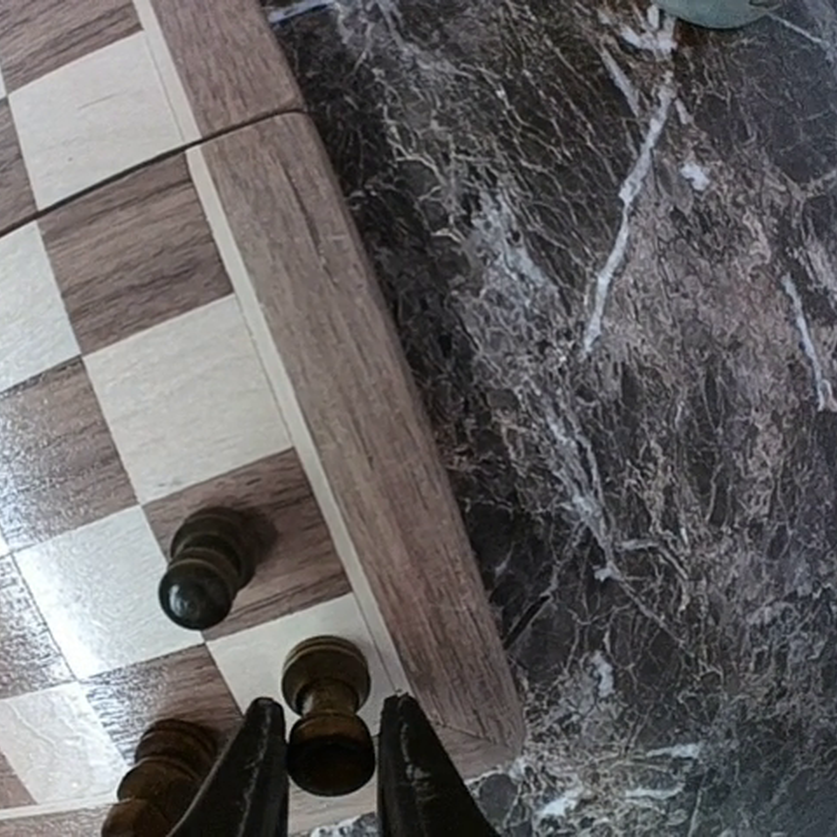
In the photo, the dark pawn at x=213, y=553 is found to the left of the gripper.
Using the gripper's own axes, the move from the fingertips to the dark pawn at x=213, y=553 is 1.9 cm to the left, 2.9 cm up and 1.1 cm forward.
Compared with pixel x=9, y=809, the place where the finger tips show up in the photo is higher.
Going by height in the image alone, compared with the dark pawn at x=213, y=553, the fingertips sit lower.
